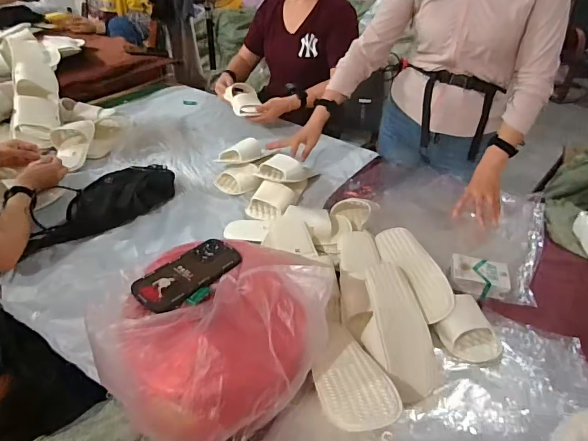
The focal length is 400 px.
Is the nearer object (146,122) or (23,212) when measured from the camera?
(23,212)

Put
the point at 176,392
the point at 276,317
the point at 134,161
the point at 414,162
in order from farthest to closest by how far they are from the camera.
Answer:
the point at 414,162
the point at 134,161
the point at 276,317
the point at 176,392

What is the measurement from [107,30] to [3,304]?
1.616 meters

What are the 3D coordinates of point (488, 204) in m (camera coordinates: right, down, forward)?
(0.522, -0.043, 1.039)

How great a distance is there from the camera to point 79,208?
0.885 m

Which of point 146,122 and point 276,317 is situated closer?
point 276,317

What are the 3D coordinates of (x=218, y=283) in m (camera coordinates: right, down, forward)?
(-0.116, 0.098, 0.632)

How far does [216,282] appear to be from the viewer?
2.081ft

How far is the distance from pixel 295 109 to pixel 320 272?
93.0 centimetres

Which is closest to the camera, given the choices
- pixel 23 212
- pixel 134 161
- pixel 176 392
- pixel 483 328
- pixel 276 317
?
pixel 176 392

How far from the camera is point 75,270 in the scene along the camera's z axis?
802 mm

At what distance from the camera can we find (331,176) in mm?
1190

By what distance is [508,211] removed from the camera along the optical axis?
106.4cm

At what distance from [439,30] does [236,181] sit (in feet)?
2.172

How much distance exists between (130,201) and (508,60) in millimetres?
1015

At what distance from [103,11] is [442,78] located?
5.890ft

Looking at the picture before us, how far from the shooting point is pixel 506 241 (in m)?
0.932

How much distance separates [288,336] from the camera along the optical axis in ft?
1.788

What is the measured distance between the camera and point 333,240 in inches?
34.46

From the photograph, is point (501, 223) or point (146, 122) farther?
point (146, 122)

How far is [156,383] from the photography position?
50.4 centimetres

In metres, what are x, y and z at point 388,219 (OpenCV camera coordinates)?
(0.221, -0.002, 0.920)

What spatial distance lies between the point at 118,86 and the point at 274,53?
2.031 feet
